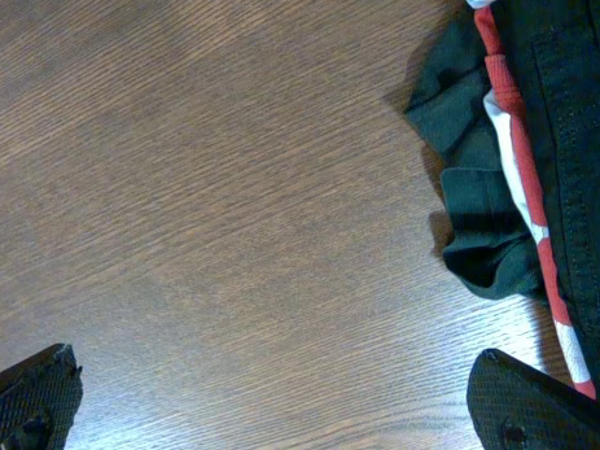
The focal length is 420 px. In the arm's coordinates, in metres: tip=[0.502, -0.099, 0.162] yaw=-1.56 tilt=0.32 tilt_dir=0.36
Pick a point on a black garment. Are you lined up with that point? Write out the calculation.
Black garment: at (489, 254)
Where the gripper would land: (305, 237)
Gap right in the picture ~ 0.105 m
Gap up in the picture ~ -0.005 m
Picture right, in the arm's axes = (cos(yaw), sin(yaw)) = (cos(-1.56), sin(-1.56)) = (0.011, -1.000)
Picture up, in the arm's axes = (-sin(yaw), cos(yaw)) = (1.000, 0.011)
Move = gap right * picture right + gap up * picture up = 0.105 * (0.011, -1.000) + (-0.005) * (1.000, 0.011) = (-0.004, -0.105) m
Goal = tip + move = (0.502, -0.099) + (-0.004, -0.105) = (0.498, -0.204) m
Distance to move = sqrt((-0.004)**2 + (-0.105)**2) = 0.105 m
Lined up (within 0.02 m)? 0.105 >= 0.02, so no
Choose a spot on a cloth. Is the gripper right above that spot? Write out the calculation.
Cloth: at (503, 100)
Where the gripper would land: (305, 237)
Gap right in the picture ~ 0.103 m
Gap up in the picture ~ 0.080 m
Picture right, in the arm's axes = (cos(yaw), sin(yaw)) = (cos(-1.56), sin(-1.56)) = (0.011, -1.000)
Picture up, in the arm's axes = (-sin(yaw), cos(yaw)) = (1.000, 0.011)
Move = gap right * picture right + gap up * picture up = 0.103 * (0.011, -1.000) + 0.080 * (1.000, 0.011) = (0.081, -0.102) m
Goal = tip + move = (0.502, -0.099) + (0.081, -0.102) = (0.583, -0.201) m
Distance to move = sqrt(0.081**2 + (-0.102)**2) = 0.130 m
Lined up (within 0.02 m)? 0.130 >= 0.02, so no
